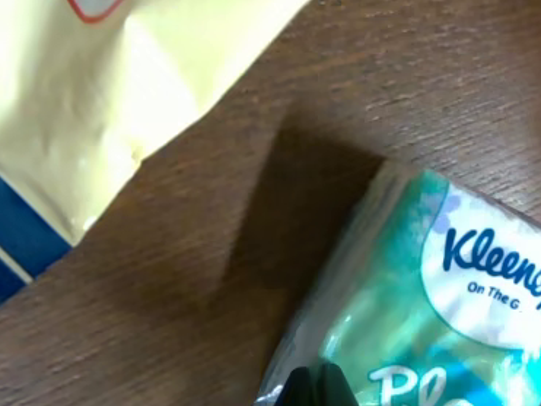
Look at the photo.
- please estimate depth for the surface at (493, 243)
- The surface at (493, 243) sits about 86 mm away.
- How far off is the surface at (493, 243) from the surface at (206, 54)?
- That's roughly 61 mm.
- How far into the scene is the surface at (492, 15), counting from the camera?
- 107 mm from the camera.
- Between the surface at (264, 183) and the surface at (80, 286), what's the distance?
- 41 mm
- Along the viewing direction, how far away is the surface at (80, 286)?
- Somewhere near 95 mm.
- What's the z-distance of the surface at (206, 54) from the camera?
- Maybe 68 mm.
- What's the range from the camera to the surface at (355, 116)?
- It's 103 mm away.
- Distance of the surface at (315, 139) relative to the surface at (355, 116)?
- Straight line: 10 mm.
